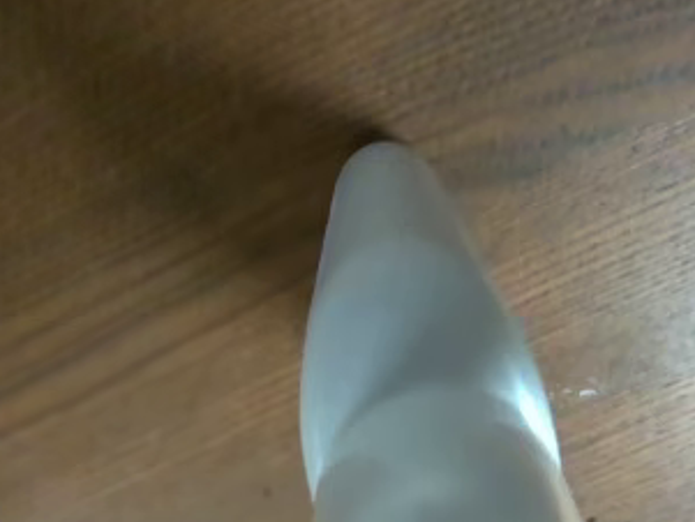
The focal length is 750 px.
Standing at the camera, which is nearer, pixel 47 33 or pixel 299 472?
pixel 47 33

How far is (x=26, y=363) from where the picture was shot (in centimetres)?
19.6

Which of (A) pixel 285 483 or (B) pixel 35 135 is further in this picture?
(A) pixel 285 483

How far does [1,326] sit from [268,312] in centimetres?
6.9

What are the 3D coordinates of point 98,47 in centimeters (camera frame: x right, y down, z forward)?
(-5.6, -4.8, 17.2)

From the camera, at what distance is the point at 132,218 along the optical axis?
18.4 cm

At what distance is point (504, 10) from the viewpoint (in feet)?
0.55

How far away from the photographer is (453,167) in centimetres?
17.8

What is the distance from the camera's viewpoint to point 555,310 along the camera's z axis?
18.8 centimetres

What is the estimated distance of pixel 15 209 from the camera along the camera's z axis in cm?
18.4

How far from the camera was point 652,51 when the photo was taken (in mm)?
169

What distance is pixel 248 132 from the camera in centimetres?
17.7

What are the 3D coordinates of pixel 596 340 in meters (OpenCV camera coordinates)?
(0.064, 0.021, 0.190)

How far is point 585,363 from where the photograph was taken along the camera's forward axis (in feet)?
0.63

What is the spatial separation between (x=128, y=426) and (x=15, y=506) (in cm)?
4.3

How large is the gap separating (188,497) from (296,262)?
7.6 cm

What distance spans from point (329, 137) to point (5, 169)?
78 mm

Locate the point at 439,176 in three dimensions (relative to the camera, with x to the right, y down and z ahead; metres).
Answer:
(0.022, -0.020, 0.178)

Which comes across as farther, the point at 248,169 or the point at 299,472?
the point at 299,472

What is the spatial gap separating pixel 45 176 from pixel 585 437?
15.3 centimetres

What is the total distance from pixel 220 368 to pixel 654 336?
112 mm
